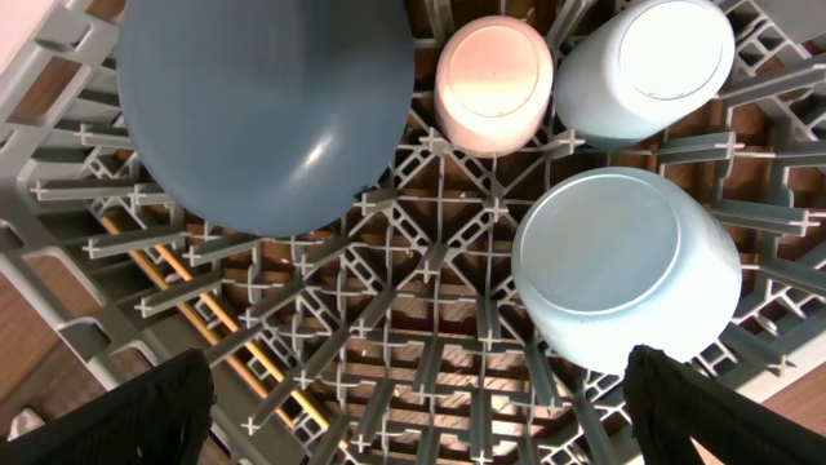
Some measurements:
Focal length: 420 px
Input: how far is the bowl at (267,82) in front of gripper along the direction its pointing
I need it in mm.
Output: Along where the gripper points, the separation between its tips and the bowl at (267,82) is 159 mm.
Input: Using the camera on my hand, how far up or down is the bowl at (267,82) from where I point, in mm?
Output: The up/down offset of the bowl at (267,82) from the tool axis, in the tool frame, is 51 mm up.
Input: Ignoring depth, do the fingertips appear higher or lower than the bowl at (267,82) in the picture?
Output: The fingertips are lower in the picture.
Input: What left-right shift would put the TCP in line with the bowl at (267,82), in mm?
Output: Lining my fingers up with the bowl at (267,82) takes a sideways move of 75 mm to the left.
